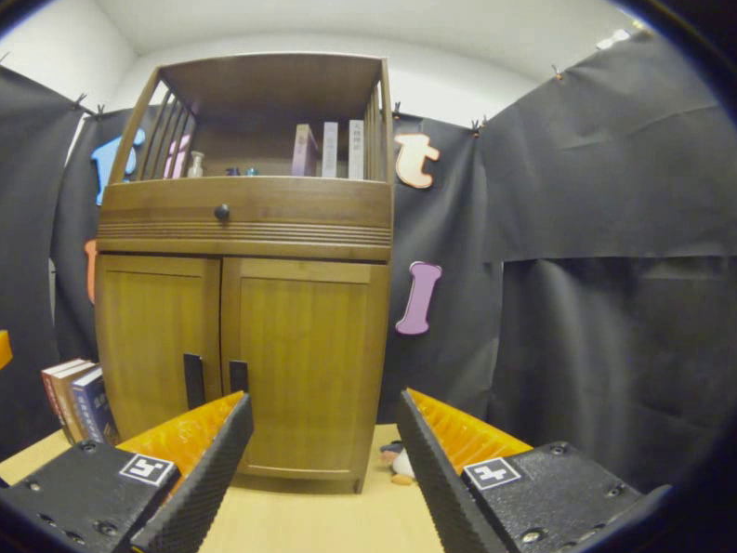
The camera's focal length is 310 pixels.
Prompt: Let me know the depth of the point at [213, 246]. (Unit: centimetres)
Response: 43.8 cm.

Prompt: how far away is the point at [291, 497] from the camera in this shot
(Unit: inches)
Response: It's about 18.8 in away.

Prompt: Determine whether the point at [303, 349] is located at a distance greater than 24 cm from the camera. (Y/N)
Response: Y

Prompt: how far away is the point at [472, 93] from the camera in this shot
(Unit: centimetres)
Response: Around 121.5 cm.

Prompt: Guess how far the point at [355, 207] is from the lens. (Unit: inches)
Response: About 19.1 in from the camera.

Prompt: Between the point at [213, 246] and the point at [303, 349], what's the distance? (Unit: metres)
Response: About 0.247 m apart.

